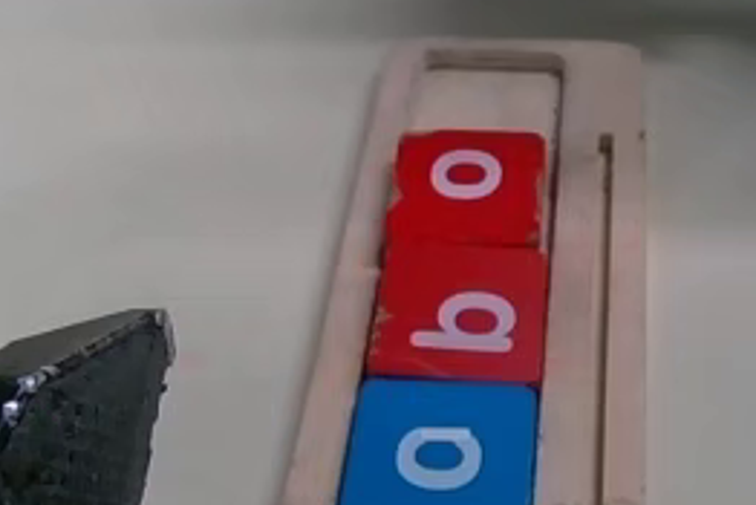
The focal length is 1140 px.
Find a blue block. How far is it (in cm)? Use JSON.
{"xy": [440, 451], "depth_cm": 19.1}
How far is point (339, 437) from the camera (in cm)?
19.8
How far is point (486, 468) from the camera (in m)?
0.188
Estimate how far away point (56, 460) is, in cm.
7.7
